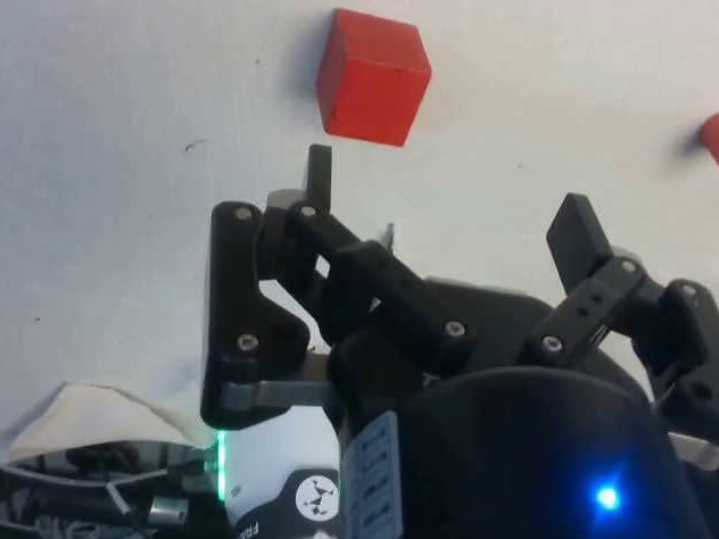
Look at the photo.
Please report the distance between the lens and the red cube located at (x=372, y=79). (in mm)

370 millimeters from the camera.

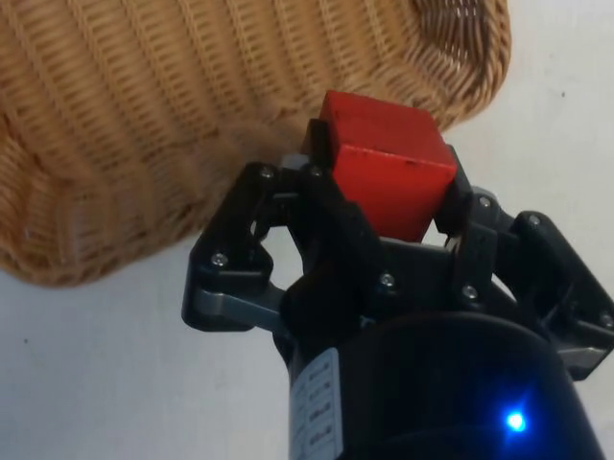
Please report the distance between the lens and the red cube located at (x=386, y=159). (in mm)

196 millimeters from the camera.

